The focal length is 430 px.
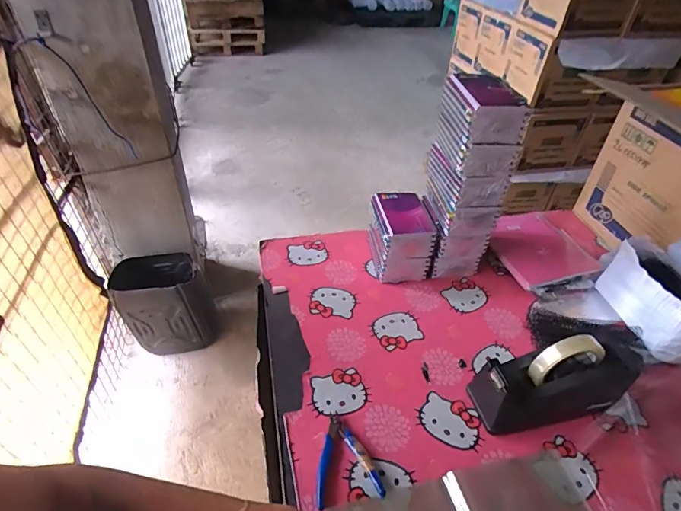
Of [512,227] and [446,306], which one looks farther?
[512,227]

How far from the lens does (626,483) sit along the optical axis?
55.2 centimetres

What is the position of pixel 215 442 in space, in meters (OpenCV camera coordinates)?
(-0.433, 0.652, 1.488)

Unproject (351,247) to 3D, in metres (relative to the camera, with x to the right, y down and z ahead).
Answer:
(0.023, -0.016, 0.891)

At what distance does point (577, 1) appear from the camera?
1.76 meters

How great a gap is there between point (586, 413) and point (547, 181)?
6.398 feet

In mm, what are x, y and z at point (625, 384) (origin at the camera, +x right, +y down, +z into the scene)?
(389, 176, 584)

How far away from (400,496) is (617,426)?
1.092 ft

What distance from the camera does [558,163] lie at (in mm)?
2237

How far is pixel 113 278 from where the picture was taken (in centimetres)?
164.7

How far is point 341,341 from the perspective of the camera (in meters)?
0.71

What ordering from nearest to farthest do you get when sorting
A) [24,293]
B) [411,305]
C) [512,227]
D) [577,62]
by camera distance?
1. [411,305]
2. [512,227]
3. [24,293]
4. [577,62]

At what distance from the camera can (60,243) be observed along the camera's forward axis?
4.248 feet

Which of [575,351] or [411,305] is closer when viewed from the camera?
[575,351]

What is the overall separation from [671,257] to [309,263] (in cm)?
66.8

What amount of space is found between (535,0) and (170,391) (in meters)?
2.30

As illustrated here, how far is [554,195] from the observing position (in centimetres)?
234.3

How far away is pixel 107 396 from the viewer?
1.50m

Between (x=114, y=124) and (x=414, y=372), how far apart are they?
1.21 metres

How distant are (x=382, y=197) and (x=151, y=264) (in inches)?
45.85

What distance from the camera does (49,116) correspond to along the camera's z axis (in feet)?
4.26

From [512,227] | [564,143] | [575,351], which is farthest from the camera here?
[564,143]

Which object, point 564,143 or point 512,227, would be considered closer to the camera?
point 512,227
